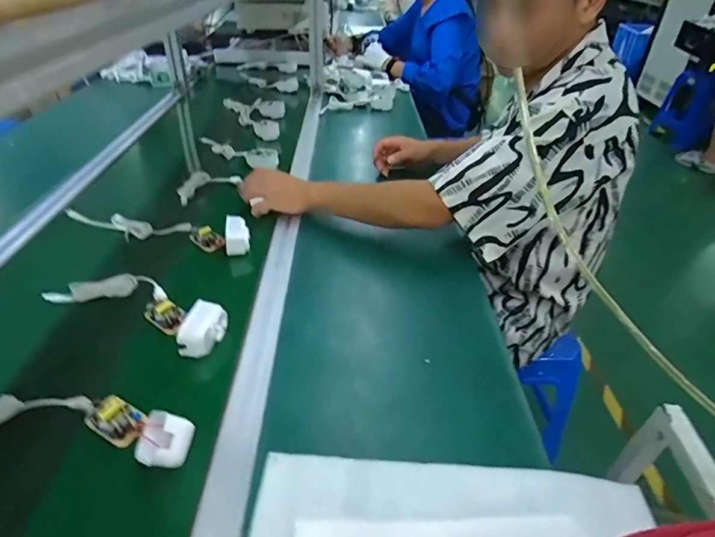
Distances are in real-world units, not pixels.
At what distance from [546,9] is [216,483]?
29.45 inches

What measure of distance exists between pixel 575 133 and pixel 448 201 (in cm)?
19.9

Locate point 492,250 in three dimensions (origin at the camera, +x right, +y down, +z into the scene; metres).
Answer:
(0.221, -0.030, 0.738)

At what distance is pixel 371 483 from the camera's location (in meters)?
0.415

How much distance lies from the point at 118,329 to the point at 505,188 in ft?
1.943

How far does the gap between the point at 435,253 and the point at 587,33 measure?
409 mm

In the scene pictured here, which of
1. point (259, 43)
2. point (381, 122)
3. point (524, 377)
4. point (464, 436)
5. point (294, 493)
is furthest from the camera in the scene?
point (259, 43)

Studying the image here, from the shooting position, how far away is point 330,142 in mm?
1535

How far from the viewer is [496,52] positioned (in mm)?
811

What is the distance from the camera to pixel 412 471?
43.1 centimetres

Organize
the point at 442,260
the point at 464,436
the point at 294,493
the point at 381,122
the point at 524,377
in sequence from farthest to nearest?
1. the point at 381,122
2. the point at 524,377
3. the point at 442,260
4. the point at 464,436
5. the point at 294,493

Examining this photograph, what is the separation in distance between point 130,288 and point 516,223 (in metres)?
0.592

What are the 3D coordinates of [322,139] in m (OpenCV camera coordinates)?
(-0.119, -0.436, 1.534)

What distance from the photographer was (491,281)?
0.887m

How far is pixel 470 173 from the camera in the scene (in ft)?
2.275

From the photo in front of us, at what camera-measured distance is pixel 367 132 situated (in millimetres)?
1489

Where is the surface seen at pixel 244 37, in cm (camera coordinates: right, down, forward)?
(-48.2, -98.0, 192.1)

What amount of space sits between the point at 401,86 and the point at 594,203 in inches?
41.14

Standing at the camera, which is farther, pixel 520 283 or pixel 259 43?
pixel 259 43

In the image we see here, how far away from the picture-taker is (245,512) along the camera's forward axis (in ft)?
1.321

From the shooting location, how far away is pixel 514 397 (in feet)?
1.693

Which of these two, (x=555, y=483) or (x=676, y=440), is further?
(x=676, y=440)

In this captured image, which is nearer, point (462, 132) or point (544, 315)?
point (544, 315)
